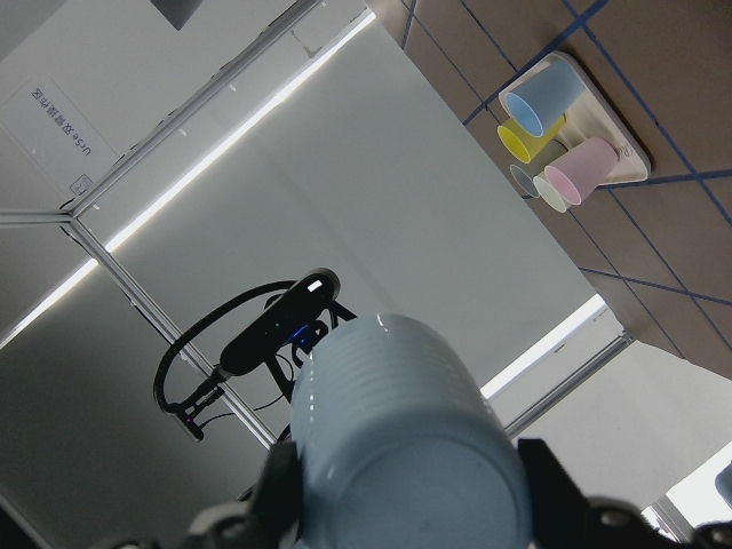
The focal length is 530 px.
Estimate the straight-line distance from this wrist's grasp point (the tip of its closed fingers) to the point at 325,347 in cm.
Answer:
4.7

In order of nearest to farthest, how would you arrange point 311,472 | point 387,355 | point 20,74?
1. point 311,472
2. point 387,355
3. point 20,74

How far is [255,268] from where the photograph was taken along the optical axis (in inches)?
97.67

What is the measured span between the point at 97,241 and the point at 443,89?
931 mm

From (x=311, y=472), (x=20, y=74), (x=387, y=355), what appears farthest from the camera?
(x=20, y=74)

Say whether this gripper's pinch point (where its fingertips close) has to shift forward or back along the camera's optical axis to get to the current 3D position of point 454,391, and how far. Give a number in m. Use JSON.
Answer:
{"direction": "back", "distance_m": 0.026}

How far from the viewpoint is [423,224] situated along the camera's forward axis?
2466 mm

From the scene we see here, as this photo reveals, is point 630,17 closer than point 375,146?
Yes

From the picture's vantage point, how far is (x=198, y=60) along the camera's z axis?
241.7 cm

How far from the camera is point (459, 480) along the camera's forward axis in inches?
4.76

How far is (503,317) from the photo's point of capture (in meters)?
2.50

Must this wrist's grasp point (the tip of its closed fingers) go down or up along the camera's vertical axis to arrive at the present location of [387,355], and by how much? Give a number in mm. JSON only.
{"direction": "up", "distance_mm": 36}

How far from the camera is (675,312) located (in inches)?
40.72

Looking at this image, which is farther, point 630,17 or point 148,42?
point 148,42

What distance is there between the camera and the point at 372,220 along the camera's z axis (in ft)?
8.09

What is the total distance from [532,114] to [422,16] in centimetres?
45.6

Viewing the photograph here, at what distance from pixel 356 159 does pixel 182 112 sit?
4.036 feet

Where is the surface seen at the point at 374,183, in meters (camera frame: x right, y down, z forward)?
(0.009, -0.406, 2.452)

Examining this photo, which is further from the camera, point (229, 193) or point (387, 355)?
point (229, 193)

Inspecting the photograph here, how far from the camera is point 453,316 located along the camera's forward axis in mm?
2496

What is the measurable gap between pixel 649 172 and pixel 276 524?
752 millimetres

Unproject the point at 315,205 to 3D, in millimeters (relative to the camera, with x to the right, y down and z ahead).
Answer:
(-268, -306, 2460)

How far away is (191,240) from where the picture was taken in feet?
8.10

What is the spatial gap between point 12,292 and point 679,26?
2.78 meters

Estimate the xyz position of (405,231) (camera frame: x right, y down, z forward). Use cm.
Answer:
(15.3, -18.4, 246.9)

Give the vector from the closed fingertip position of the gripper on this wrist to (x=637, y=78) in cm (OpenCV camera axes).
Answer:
(29.6, -28.3, 45.1)

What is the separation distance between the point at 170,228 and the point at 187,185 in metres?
0.21
